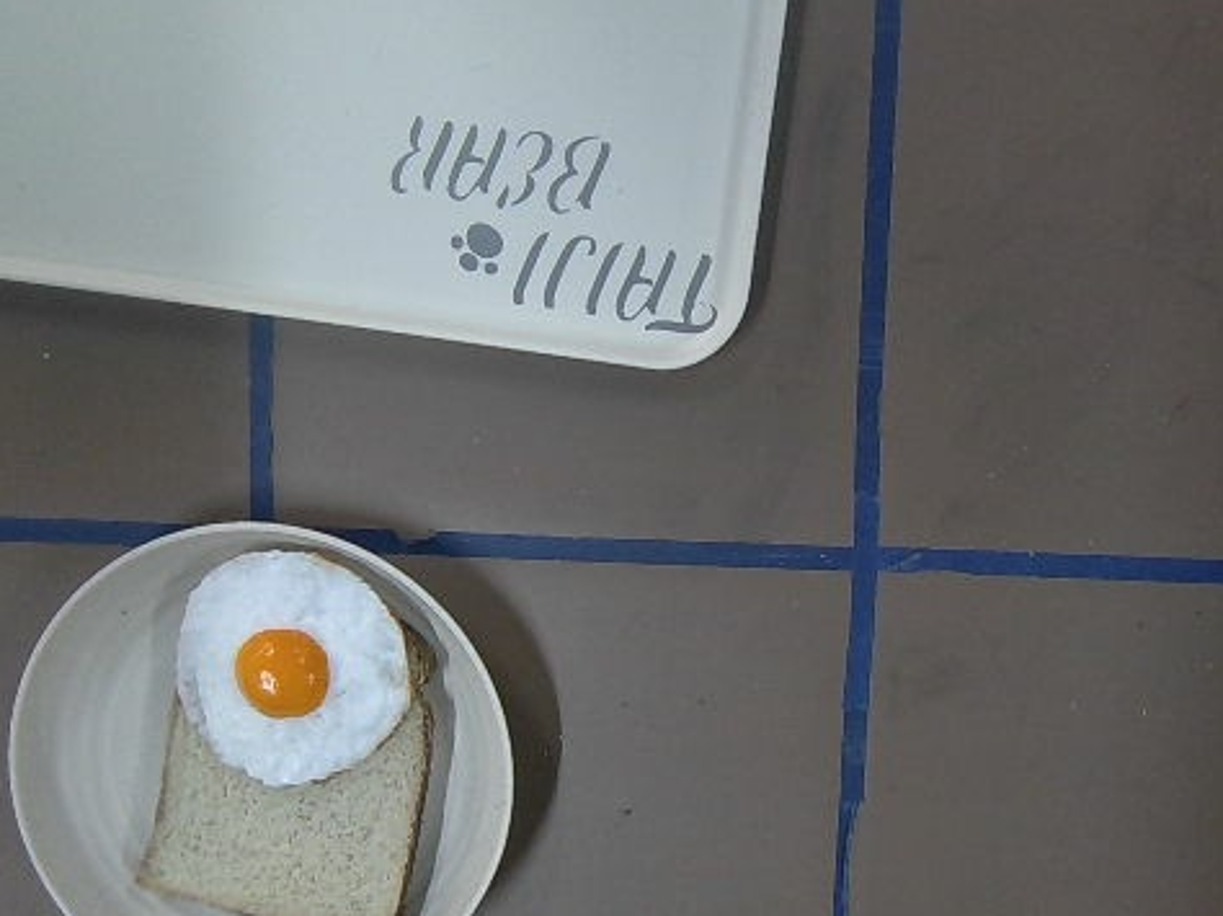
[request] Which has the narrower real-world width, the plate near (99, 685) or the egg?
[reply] egg
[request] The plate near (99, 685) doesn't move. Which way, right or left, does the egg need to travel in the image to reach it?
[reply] left
